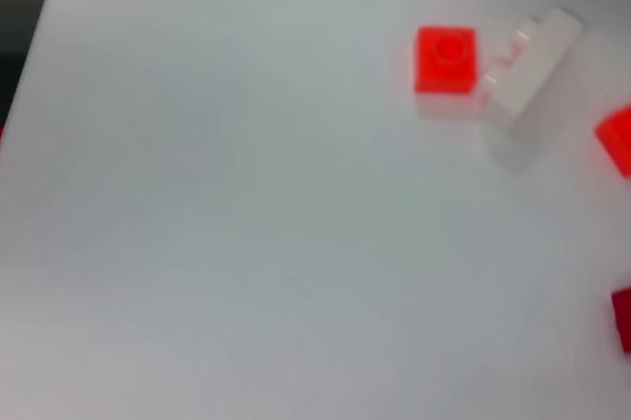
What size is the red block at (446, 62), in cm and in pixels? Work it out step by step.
Real span ~ 1.8 cm
Opposite edges: (446, 27), (446, 94)
Span in the image = 94 - 27 = 67 px
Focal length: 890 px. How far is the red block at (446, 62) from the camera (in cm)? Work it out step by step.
Distance = focal length * real span / span in the image = 890 * 1.8 / 67 = 23.9 cm
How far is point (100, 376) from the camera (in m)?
0.220
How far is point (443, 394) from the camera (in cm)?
21.9
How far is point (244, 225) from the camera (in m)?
0.232
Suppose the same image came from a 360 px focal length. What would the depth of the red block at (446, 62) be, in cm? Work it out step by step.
Distance = focal length * real span / span in the image = 360 * 1.8 / 67 = 9.7 cm
